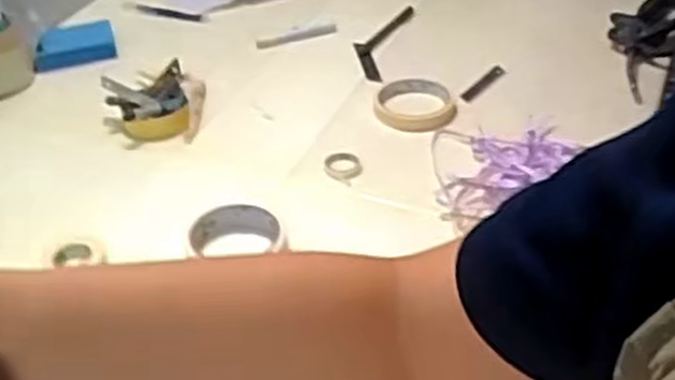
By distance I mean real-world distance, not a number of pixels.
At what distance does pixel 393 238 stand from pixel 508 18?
43.6 centimetres

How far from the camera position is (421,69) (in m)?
0.993

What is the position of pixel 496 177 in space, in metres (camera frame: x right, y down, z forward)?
(0.154, -0.012, 0.825)

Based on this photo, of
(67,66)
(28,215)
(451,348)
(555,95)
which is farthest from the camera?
(67,66)

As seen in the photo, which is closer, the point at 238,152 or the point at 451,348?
the point at 451,348

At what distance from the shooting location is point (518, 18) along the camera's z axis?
1.096 m

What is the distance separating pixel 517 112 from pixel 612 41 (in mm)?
185

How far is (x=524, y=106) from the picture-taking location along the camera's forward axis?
3.105 ft

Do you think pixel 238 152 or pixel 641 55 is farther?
pixel 641 55

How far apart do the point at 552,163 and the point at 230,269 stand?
22.19 inches

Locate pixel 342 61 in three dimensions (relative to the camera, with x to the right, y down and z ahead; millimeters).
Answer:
(7, -160, 1065)

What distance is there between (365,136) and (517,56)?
246 mm

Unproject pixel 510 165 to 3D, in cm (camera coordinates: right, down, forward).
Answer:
(17.0, -2.4, 83.6)

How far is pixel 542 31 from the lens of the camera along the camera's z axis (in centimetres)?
107.1

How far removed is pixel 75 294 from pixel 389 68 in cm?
72.9

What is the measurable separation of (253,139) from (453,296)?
591 millimetres

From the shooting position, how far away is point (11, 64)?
3.399 feet

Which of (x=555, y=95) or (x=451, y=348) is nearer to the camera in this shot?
(x=451, y=348)

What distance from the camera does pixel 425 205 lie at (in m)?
0.813

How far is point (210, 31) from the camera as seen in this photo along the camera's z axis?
1118 millimetres

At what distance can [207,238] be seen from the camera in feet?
2.585

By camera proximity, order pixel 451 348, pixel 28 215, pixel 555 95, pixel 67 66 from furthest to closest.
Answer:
pixel 67 66
pixel 555 95
pixel 28 215
pixel 451 348

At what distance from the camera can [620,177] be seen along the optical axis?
0.894 ft
